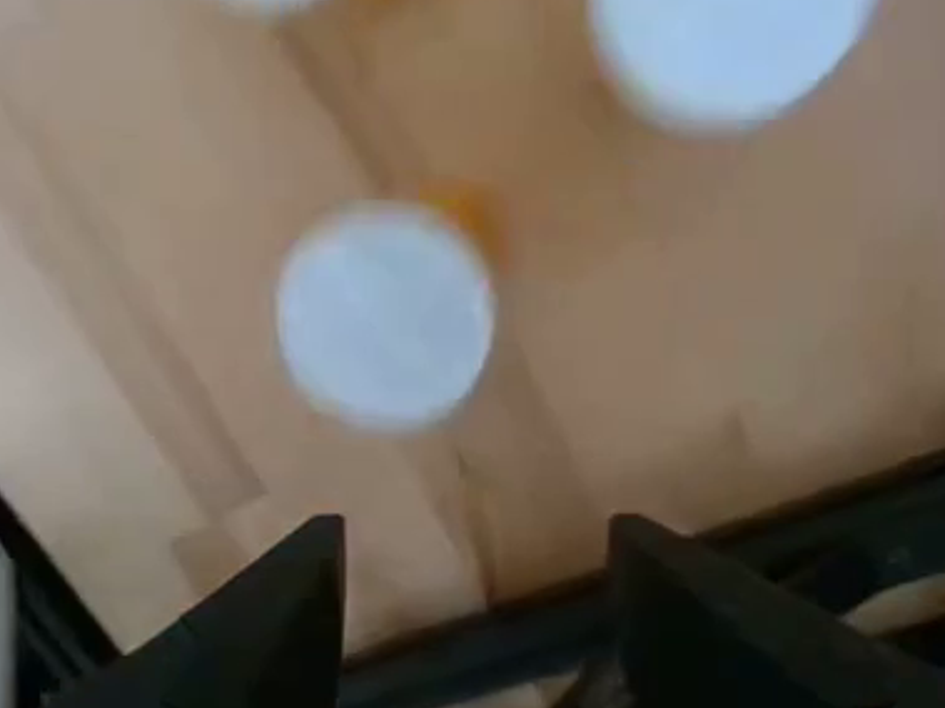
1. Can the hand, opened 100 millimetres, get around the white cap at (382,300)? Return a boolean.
true
